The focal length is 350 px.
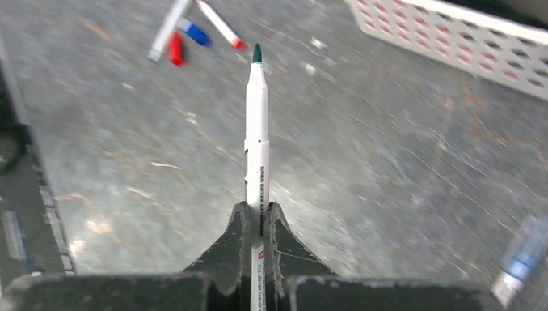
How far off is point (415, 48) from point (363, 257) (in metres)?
0.164

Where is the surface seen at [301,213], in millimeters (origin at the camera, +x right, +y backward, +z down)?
(23, -288, 48)

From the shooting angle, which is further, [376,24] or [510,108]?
[376,24]

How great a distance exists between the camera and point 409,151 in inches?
10.50

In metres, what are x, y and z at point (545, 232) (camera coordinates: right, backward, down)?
(0.170, -0.220, 0.048)

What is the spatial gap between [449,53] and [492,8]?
6.2cm

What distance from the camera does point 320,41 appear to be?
31.7 centimetres

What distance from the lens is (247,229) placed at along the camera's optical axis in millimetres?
110

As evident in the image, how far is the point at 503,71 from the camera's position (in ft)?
0.756

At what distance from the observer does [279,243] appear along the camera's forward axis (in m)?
0.098

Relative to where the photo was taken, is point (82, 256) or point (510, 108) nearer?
point (510, 108)

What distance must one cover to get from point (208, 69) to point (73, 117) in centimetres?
20.1

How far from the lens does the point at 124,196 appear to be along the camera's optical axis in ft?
1.210

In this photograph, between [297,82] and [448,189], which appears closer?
[448,189]

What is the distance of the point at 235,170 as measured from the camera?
32.2cm

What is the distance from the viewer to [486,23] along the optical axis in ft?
0.614

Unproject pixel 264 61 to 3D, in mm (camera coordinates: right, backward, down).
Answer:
(-9, -336, -89)

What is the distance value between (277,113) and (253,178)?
0.618ft

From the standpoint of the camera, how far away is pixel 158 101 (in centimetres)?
37.9

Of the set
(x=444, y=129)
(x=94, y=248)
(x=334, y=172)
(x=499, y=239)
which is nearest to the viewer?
(x=499, y=239)

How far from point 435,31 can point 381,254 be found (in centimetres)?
15.7

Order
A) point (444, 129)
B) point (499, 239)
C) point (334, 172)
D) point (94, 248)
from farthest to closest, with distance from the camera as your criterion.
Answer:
point (94, 248) → point (334, 172) → point (444, 129) → point (499, 239)

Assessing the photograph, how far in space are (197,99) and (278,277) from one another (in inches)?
12.04
